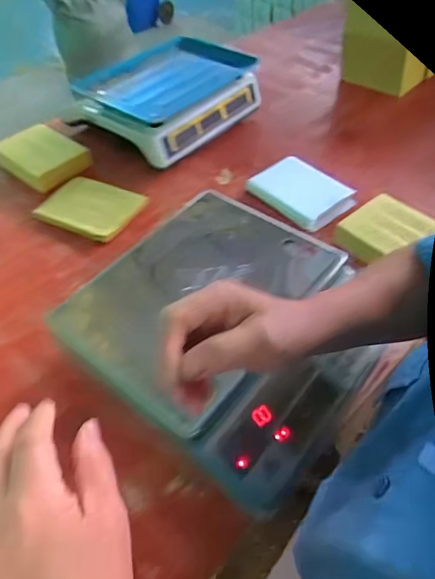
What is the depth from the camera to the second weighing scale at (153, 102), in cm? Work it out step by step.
Edge pixels: (73, 124), (242, 52)
Actual size across the line of sight ≈ 39.9 cm
Size in pixels = √((242 - 73)² + (124 - 52)²) = 184 px
Focal length ≈ 440 px
Depth = focal length · actual size / size in pixels = 440 · 39.9 / 184 = 95.4 cm
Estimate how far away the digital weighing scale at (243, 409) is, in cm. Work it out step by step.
Edge pixels: (107, 266), (318, 456)
Actual size across the line of sight ≈ 34.8 cm
Size in pixels = √((318 - 107)² + (456 - 266)²) = 284 px
Depth = focal length · actual size / size in pixels = 440 · 34.8 / 284 = 53.9 cm
